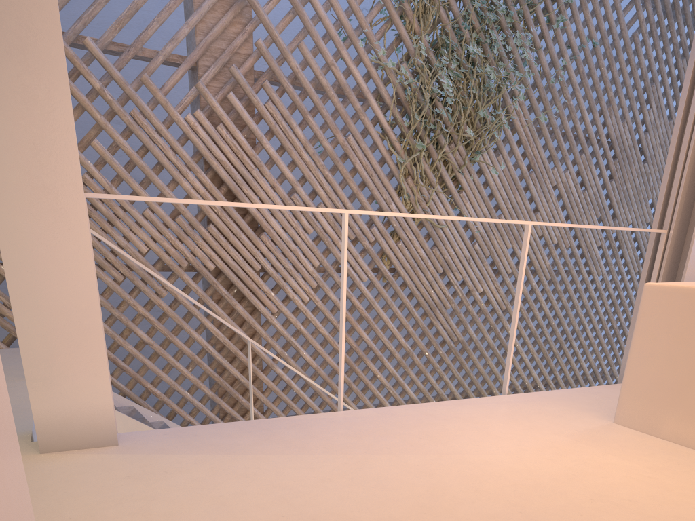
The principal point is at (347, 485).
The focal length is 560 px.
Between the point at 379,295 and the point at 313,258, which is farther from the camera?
the point at 379,295

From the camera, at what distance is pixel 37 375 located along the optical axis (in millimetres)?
1077

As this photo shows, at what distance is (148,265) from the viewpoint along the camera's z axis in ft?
7.72

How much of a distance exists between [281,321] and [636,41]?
281 cm

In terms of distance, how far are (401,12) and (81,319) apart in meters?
2.55

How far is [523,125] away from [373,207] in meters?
1.41

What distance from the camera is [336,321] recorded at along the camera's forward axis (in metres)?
2.92

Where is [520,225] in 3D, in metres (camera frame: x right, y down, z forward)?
(1.05, -1.57, 3.38)

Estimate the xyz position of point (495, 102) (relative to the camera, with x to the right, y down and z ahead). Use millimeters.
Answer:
(783, -2022, 2948)

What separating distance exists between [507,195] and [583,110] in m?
0.72

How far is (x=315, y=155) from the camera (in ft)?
8.41

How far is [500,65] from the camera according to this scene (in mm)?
2866

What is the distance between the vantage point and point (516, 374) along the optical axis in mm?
5504

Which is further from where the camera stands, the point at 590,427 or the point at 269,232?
the point at 269,232

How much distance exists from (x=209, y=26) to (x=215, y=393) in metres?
1.51

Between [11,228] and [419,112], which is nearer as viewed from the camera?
[11,228]

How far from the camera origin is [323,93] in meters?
2.62

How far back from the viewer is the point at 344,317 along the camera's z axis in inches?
55.5

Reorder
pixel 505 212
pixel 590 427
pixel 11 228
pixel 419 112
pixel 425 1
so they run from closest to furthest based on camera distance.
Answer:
1. pixel 11 228
2. pixel 590 427
3. pixel 425 1
4. pixel 419 112
5. pixel 505 212

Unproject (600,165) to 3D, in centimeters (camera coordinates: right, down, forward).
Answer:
(160, -202, 354)

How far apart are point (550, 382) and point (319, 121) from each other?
2441 millimetres

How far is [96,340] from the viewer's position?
3.61 feet

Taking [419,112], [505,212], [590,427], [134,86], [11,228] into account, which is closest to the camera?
[11,228]
